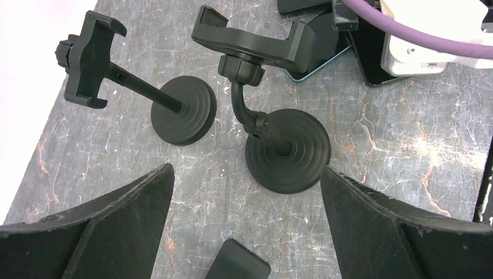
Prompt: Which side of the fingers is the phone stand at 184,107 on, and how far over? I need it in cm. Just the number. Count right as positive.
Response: -9.8

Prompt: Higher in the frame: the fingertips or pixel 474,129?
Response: pixel 474,129

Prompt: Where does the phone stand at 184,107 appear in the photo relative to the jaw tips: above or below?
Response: above

